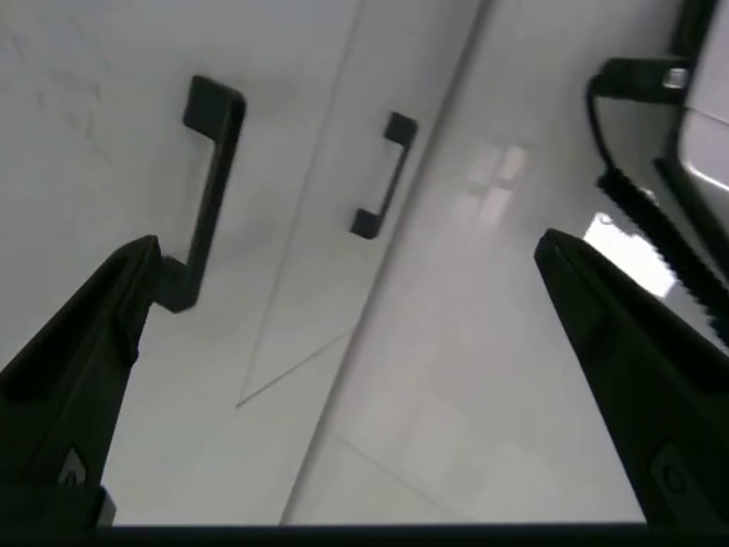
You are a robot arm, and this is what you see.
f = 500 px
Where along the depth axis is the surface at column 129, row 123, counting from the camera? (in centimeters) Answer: 16.6 centimeters
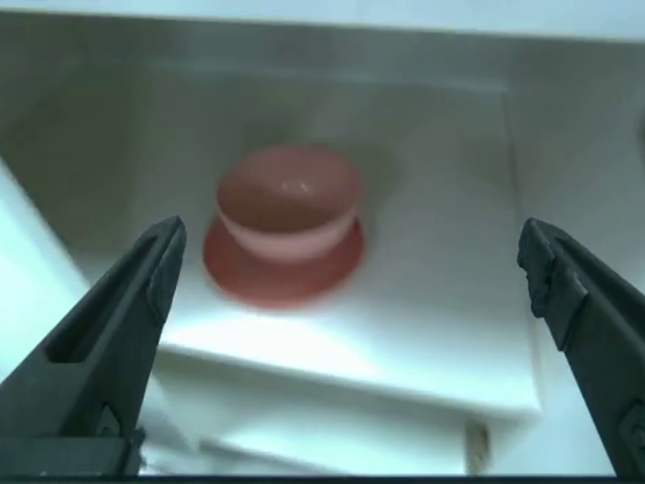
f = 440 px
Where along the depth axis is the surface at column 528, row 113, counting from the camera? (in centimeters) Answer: 50.3 centimeters
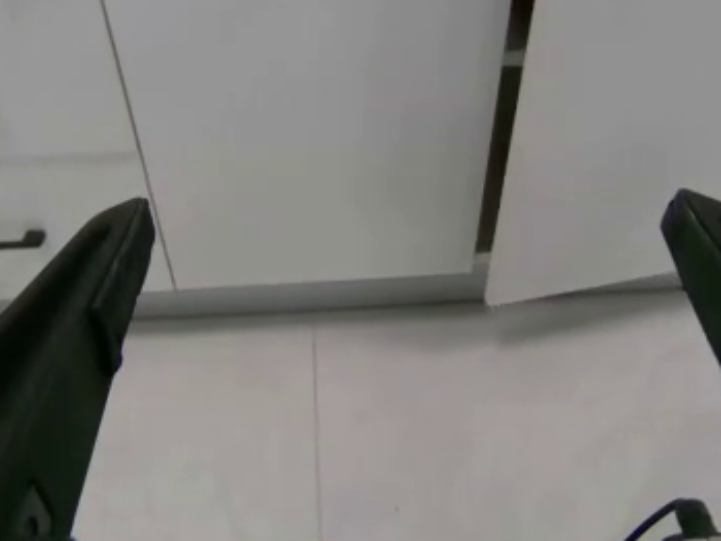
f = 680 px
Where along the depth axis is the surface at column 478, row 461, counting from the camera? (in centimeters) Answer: 79.9 centimeters
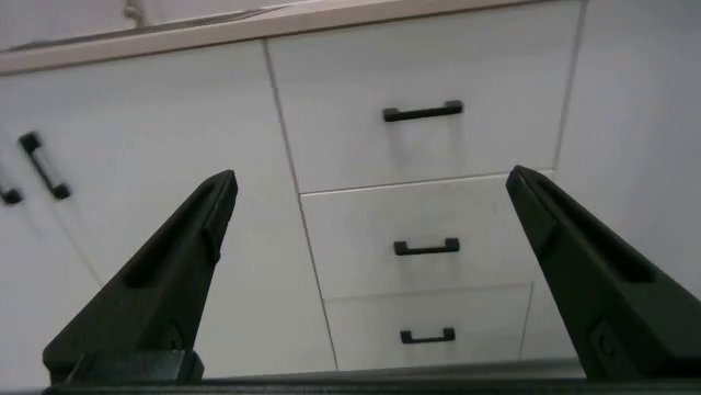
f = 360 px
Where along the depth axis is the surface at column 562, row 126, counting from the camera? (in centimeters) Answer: 47.4 centimeters
